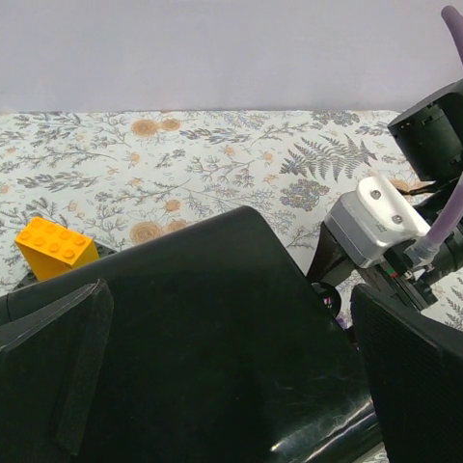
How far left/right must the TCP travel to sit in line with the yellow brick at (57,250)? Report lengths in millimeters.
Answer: left: 157
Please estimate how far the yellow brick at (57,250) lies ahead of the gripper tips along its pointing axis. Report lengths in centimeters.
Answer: 14.7
